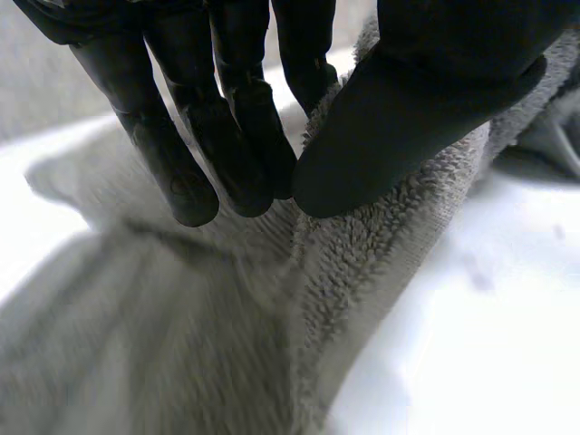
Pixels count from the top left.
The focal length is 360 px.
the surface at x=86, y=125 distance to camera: 64.1 centimetres
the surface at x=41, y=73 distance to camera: 58.3 centimetres
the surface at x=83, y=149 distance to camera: 54.8 centimetres
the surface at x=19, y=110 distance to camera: 58.8 centimetres
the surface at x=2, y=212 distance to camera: 40.2 centimetres
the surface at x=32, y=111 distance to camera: 59.7 centimetres
